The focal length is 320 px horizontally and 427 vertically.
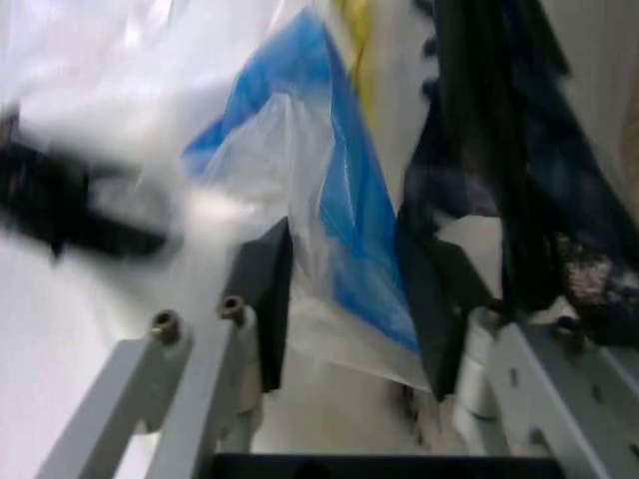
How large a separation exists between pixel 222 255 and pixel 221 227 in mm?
17

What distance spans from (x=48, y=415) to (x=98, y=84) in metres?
0.188

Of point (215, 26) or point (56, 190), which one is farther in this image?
point (215, 26)

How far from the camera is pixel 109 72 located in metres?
0.268

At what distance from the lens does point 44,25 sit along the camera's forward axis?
0.262 meters

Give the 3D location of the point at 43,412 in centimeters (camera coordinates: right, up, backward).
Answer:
(-17.3, -8.1, -20.3)

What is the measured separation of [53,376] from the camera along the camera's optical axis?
0.685 ft

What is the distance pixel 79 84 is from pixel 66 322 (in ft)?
0.470

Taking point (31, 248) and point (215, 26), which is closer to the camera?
point (31, 248)

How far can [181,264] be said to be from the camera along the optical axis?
24.5 cm

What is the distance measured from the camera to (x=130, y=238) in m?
0.226

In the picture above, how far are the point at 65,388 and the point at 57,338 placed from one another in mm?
25

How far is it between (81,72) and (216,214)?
14.1 cm

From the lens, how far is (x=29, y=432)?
0.199 metres

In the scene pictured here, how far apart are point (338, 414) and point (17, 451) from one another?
202 millimetres

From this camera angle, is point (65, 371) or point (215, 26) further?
point (215, 26)

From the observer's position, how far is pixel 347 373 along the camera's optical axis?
0.847 ft

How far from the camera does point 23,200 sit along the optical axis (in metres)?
0.198

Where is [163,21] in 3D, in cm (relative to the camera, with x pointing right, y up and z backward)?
(-14.0, 14.9, -29.3)

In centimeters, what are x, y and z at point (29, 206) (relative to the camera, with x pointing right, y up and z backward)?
(-17.8, 1.6, -19.9)

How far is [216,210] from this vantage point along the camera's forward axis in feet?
0.841
